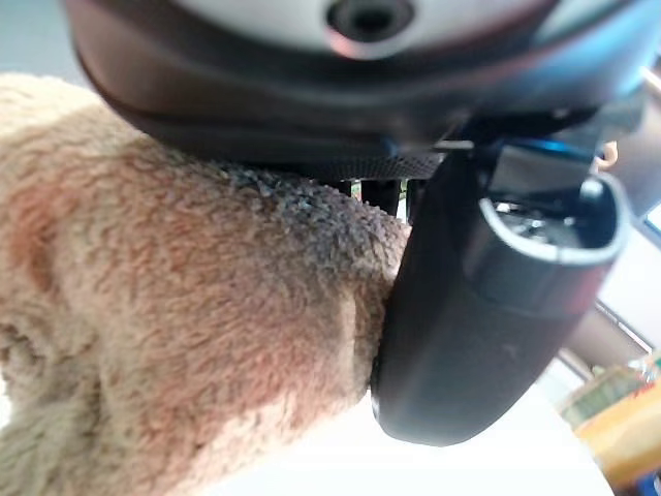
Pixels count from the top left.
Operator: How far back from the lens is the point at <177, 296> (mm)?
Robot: Its depth is about 62 mm.
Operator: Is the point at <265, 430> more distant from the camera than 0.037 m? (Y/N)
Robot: Y
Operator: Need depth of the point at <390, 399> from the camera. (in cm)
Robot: It's 8.3 cm away.
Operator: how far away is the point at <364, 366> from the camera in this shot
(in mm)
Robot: That's 82 mm.
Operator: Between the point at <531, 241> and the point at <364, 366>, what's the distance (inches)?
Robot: Best guess: 2.0 in.
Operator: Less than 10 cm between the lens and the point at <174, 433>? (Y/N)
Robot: Y
